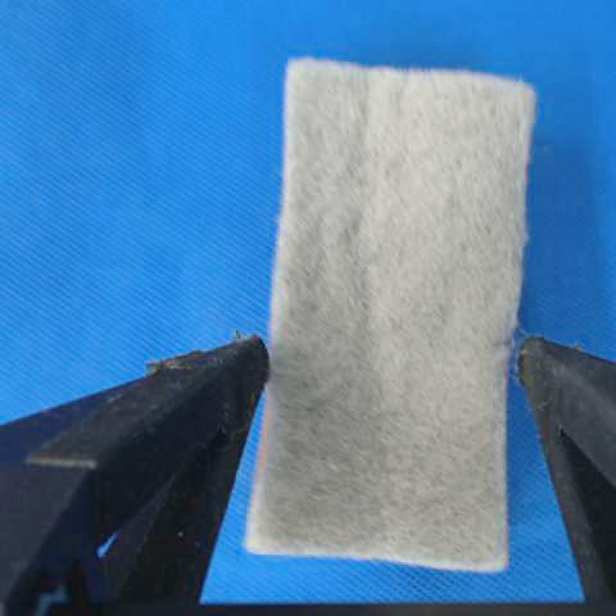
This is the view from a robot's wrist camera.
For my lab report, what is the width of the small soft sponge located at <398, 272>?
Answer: 5.3 centimetres.
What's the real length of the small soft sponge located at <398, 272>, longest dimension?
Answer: 10.4 centimetres.
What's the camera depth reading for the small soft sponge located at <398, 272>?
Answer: 17.7 centimetres.
